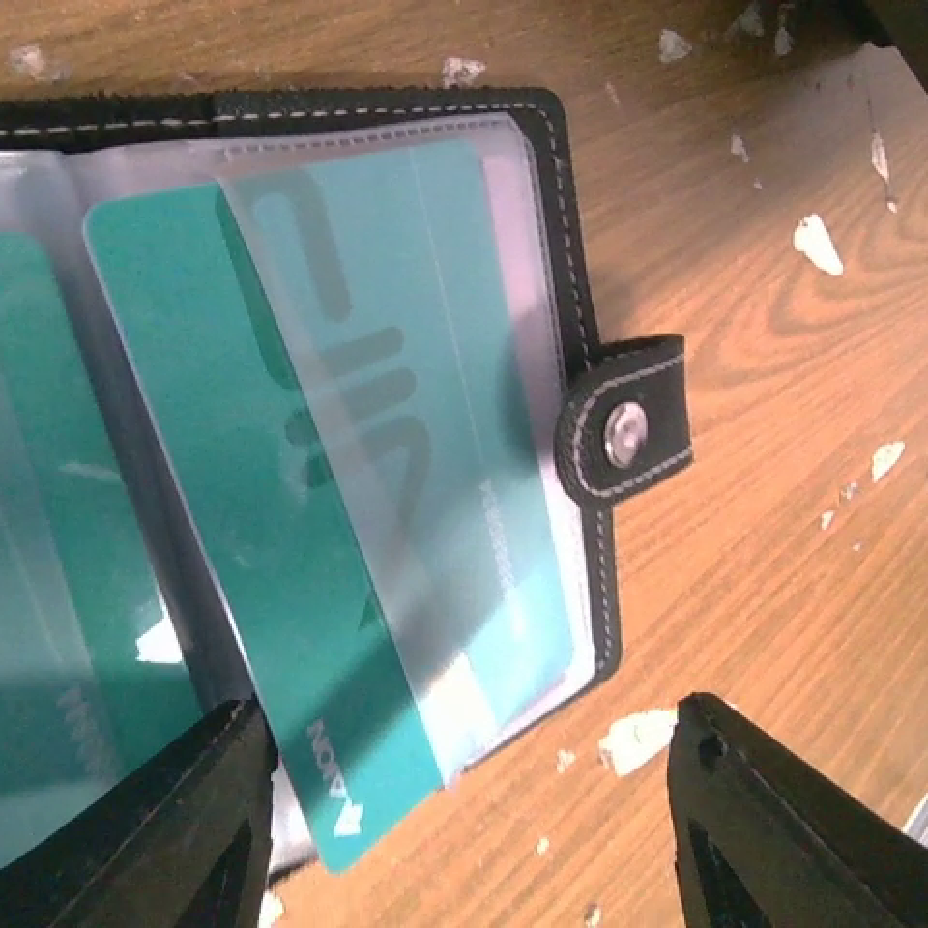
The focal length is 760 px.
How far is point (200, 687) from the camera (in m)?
0.089
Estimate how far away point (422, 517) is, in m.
0.107
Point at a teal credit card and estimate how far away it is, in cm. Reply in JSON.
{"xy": [345, 430], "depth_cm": 9.7}
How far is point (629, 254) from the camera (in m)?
0.137
